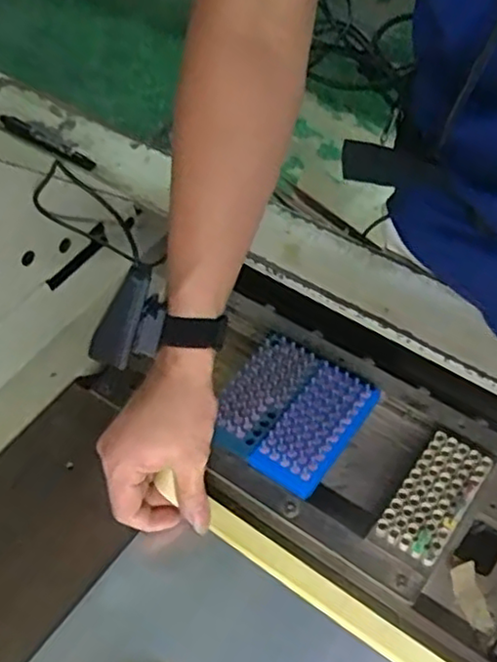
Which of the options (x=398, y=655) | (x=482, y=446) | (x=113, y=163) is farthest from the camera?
(x=113, y=163)

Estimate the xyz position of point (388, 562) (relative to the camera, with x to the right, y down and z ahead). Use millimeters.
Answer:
(105, 174, 493)

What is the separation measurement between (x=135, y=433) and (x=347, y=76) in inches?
14.09

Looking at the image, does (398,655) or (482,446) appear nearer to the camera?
(398,655)

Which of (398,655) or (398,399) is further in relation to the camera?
(398,399)

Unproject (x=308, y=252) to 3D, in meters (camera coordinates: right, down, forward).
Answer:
(0.054, -0.071, 0.613)

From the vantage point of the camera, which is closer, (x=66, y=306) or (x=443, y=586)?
(x=443, y=586)

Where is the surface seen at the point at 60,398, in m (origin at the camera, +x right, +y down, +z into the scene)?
(-0.169, 0.062, 0.615)

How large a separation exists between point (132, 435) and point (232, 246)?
151mm

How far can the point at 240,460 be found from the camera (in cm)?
54.7

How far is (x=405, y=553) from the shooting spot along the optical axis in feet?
1.62

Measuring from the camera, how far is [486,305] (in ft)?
1.77

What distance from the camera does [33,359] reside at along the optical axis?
0.64 meters

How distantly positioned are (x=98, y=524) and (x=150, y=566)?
0.05 metres

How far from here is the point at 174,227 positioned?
1.545 feet

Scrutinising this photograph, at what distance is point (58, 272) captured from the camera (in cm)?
62.7

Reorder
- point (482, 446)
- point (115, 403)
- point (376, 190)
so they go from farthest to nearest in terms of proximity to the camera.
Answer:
1. point (376, 190)
2. point (115, 403)
3. point (482, 446)

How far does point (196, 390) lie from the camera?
478mm

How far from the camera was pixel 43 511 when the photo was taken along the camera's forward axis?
1.788 feet

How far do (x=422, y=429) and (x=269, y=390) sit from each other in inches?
5.40

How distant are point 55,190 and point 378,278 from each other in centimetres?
28.6

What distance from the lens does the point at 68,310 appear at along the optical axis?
659 mm

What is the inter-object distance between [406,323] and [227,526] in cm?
21.9
